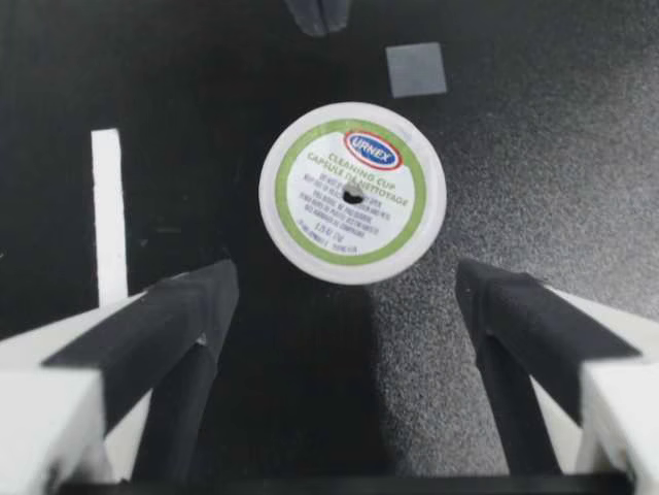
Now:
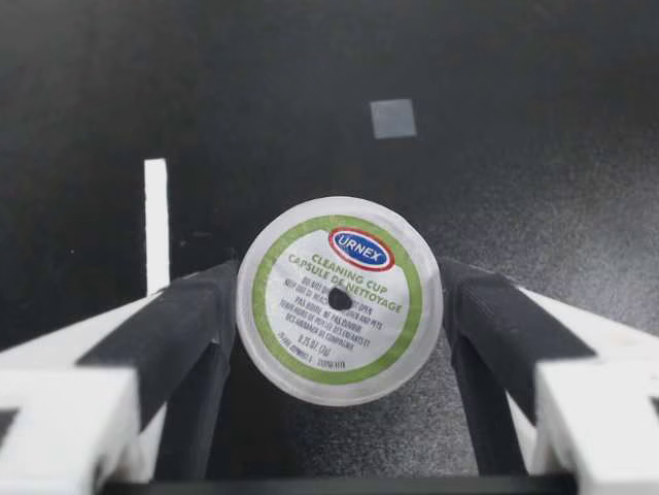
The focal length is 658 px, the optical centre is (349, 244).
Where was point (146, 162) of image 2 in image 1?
[94, 134]
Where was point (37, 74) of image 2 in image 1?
out of view
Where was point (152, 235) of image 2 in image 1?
[104, 232]
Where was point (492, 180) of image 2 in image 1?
[546, 154]
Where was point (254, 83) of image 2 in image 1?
[233, 23]
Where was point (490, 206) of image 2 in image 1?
[543, 189]
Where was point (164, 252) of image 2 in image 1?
[119, 254]
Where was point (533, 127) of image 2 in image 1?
[602, 79]
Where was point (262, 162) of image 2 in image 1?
[244, 132]
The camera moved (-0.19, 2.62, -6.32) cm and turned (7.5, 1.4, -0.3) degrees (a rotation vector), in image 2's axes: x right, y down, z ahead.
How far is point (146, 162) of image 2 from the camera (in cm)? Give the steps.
Match in image 1: (94, 134)
Lens distortion: small
With the camera's turn undone = (94, 134) rotated by (-7.5, -1.4, 0.3) degrees = (79, 219)
Disparity in x = 79 - 146 = -67 px
Pixels from centre = 79 - 349 = -270 px
Depth = (focal length × move right - pixels from centre × move ahead) / disparity = (658 × (-0.19) - (-270) × (-6.32)) / (-67) = (-125.02 - 1706.4) / (-67) = -1831.42 / (-67) = 27.3 cm
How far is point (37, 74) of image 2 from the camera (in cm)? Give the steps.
Match in image 1: out of view, so can't triangulate
Depth by eye ≈ 28.4 cm
